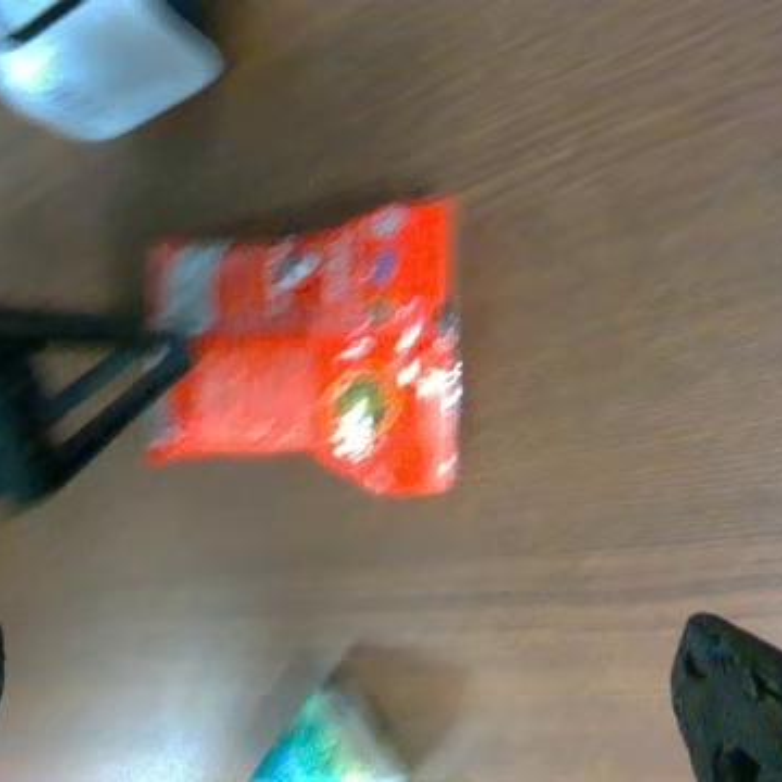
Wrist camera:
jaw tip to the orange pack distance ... 20 centimetres.
